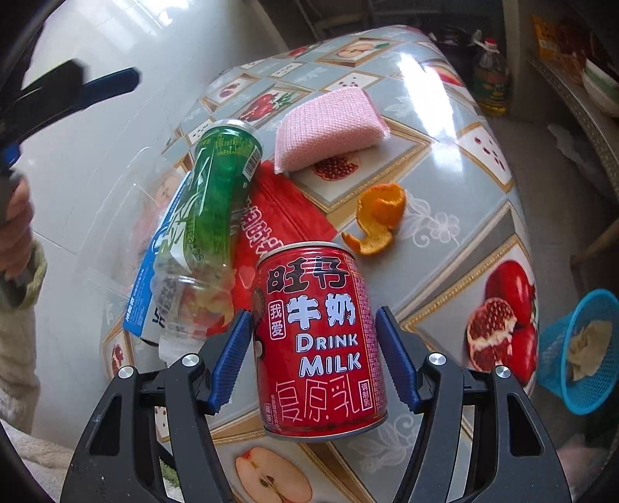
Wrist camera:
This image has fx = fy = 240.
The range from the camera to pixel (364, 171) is 18.9 cm.
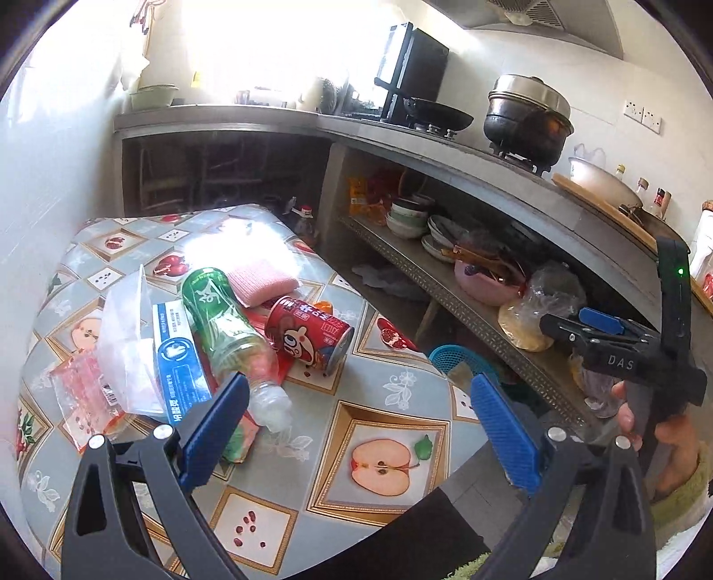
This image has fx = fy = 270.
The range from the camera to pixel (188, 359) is 23.0 cm.
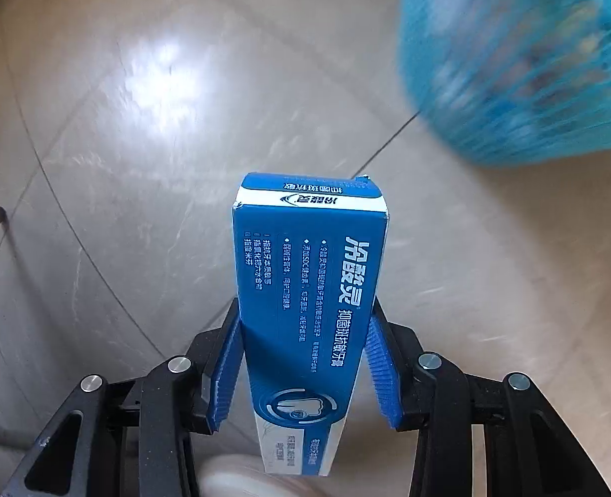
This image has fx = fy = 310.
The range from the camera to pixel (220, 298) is 28.8 cm.
